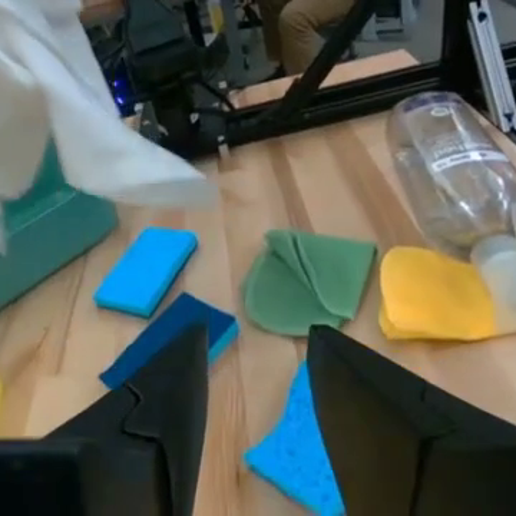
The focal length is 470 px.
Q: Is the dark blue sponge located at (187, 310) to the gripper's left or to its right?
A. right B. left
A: B
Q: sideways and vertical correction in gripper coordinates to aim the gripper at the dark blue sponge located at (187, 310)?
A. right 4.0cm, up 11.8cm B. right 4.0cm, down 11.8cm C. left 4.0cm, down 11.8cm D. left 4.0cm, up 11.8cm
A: C
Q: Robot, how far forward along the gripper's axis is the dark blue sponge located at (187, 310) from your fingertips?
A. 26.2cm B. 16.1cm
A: A
